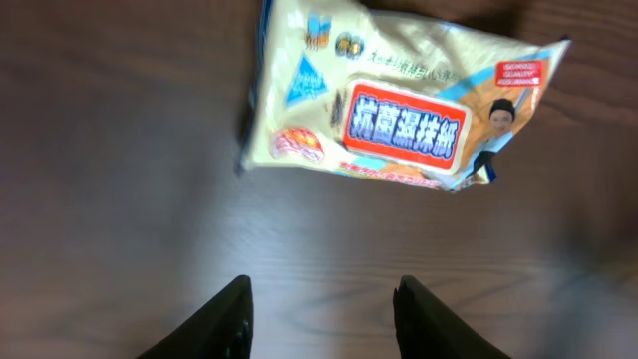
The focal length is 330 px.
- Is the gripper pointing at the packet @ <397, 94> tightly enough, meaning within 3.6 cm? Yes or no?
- No
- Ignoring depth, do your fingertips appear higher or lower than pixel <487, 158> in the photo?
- Lower
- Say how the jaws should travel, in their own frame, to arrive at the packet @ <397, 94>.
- Right: 4.9 cm, up: 3.0 cm and forward: 14.1 cm
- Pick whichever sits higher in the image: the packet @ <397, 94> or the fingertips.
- The packet @ <397, 94>
